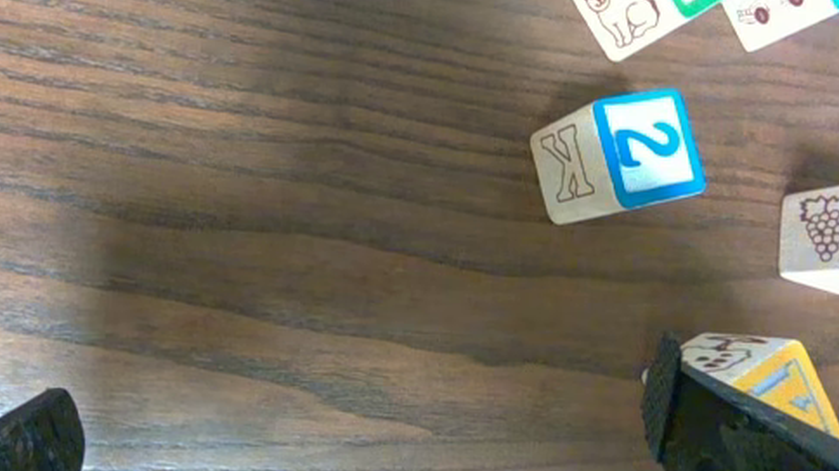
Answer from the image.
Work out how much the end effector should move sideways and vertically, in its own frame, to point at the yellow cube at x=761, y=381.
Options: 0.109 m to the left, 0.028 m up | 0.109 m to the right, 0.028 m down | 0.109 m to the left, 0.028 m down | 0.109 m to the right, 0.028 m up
0.109 m to the right, 0.028 m down

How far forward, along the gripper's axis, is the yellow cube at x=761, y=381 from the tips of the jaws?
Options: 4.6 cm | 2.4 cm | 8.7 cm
4.6 cm

